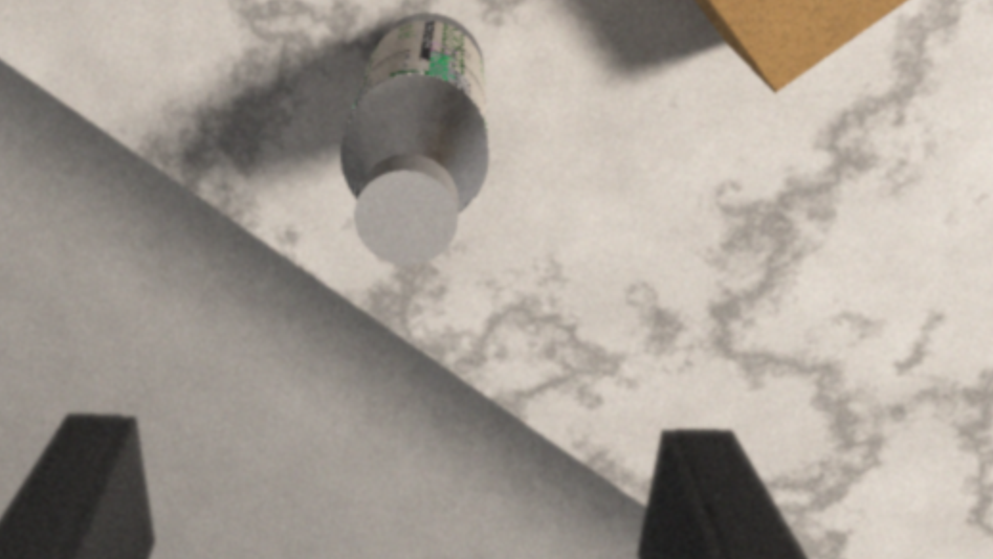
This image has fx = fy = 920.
forward distance from the fingertips along the tool axis to the bottle at (418, 138) (meters) ... 0.176
the bottle at (418, 138) lateral offset from the jaws (meters) ... 0.004 right
fingertip-to-spot at pixel (605, 108) lateral offset (meters) ... 0.088 right
